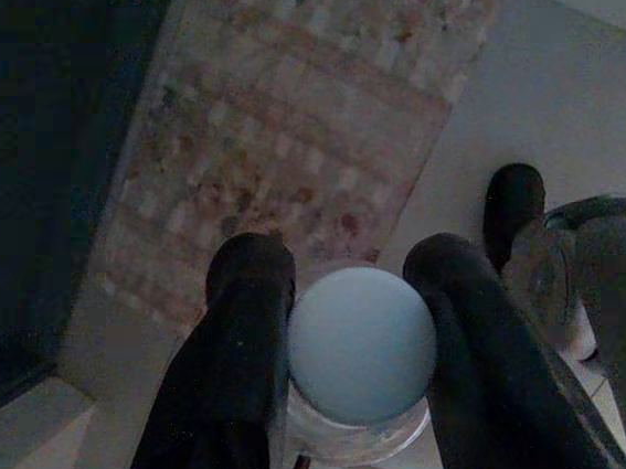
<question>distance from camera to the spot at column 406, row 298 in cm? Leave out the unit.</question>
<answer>7.9</answer>
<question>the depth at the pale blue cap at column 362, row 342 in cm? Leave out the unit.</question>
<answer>7.6</answer>
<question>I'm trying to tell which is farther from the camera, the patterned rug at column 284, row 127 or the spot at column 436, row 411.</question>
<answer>patterned rug at column 284, row 127</answer>
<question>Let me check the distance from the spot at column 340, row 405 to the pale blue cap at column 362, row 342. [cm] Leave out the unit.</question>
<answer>1.1</answer>
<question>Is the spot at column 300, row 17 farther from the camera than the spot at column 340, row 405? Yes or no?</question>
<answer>yes</answer>
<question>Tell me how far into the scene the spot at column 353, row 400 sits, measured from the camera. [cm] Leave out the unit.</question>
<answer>7.4</answer>
